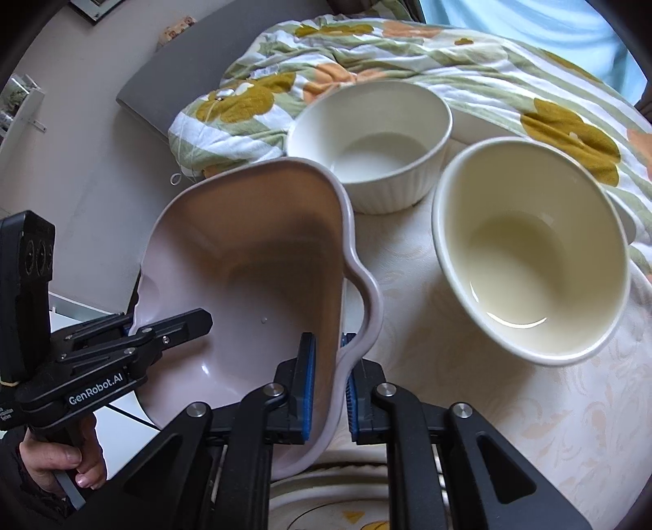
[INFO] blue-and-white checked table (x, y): not in the image
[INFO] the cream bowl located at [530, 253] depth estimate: 11.4 centimetres
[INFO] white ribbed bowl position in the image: [375, 151]
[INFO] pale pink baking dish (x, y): [253, 265]
